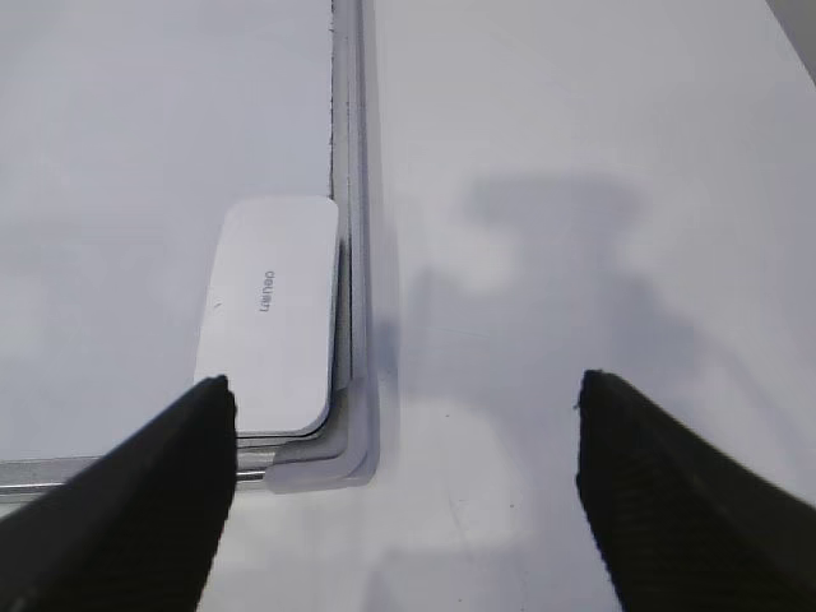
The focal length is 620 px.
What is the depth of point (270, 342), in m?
0.293
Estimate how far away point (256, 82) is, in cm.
43.4
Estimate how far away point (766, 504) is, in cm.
7.5
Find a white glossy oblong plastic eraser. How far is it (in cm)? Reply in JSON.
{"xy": [268, 325], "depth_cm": 29.7}
